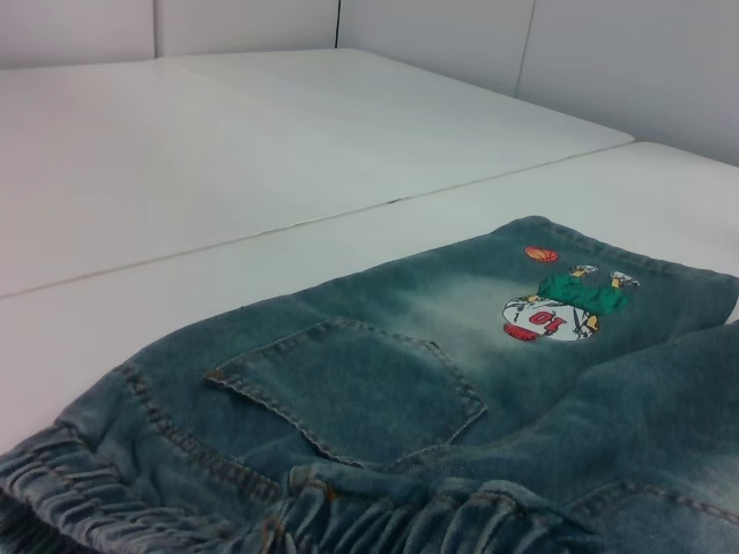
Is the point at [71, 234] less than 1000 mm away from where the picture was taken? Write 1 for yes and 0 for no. 1
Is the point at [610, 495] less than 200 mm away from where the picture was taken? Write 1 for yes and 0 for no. 0
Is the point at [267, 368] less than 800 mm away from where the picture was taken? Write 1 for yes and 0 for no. 1
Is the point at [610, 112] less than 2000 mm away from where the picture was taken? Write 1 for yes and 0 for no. 1
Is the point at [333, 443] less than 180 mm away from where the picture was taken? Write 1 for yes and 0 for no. 0
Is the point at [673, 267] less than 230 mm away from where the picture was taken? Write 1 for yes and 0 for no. 0
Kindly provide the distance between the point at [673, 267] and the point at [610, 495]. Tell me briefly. Just about 304 mm.
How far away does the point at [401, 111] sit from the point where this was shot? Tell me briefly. Maybe 963 mm.
